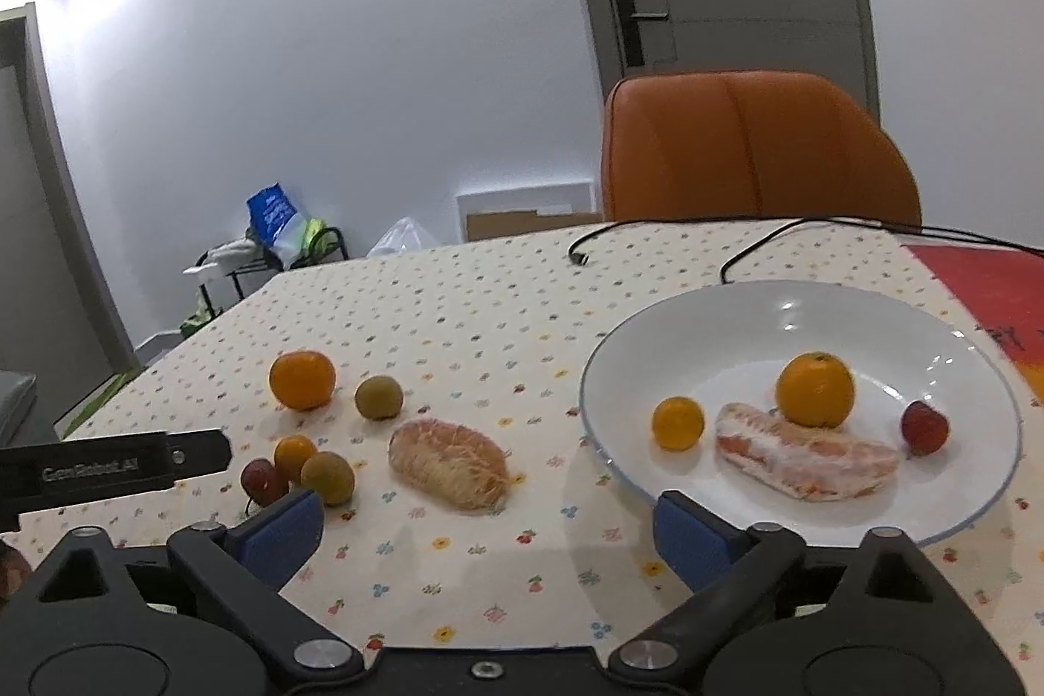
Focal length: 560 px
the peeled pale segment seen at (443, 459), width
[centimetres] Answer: Probably around 3.5 cm.
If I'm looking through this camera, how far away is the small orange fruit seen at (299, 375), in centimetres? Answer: Somewhere near 33.3 cm.
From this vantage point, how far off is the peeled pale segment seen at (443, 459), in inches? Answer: Looks like 10.0 in.
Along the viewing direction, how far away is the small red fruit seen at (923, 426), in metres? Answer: 0.186 m.
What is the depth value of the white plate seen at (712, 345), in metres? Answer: 0.287 m or so.
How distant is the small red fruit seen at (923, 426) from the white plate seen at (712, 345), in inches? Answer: Close to 5.0 in.
